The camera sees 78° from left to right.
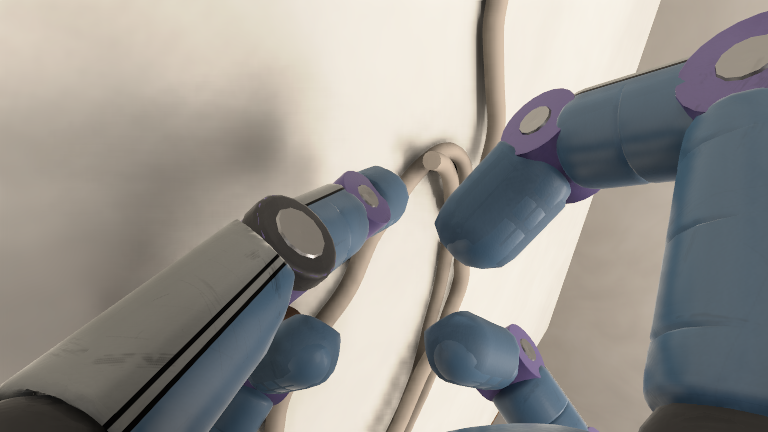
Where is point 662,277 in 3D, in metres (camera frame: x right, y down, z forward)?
(0.039, 0.009, 0.066)

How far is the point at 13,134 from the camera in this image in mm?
105

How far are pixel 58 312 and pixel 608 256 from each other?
2.316 meters

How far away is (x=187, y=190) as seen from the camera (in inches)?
5.86

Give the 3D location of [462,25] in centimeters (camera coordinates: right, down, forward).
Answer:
(4.2, -10.3, 25.4)

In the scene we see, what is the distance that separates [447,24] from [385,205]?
0.454 feet

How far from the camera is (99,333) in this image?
6.2 cm

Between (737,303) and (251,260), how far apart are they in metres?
0.071

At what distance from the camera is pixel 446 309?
1.216 ft

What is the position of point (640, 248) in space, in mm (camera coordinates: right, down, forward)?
(1111, 141, 2046)

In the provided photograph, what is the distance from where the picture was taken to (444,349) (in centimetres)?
13.9

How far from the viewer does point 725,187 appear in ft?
0.206

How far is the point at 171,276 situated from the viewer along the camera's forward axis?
7.6 cm

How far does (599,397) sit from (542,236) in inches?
91.49

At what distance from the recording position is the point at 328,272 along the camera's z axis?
0.102 m

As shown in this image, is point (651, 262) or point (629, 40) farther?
point (651, 262)

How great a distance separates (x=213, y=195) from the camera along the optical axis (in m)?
0.158

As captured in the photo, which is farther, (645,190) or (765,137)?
(645,190)

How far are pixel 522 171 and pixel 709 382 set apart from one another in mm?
61

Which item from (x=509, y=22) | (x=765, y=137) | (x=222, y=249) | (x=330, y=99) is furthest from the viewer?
(x=509, y=22)

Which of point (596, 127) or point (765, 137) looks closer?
point (765, 137)

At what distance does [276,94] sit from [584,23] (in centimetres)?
38.7

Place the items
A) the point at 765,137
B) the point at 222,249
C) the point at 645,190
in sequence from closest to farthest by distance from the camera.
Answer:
the point at 765,137 < the point at 222,249 < the point at 645,190
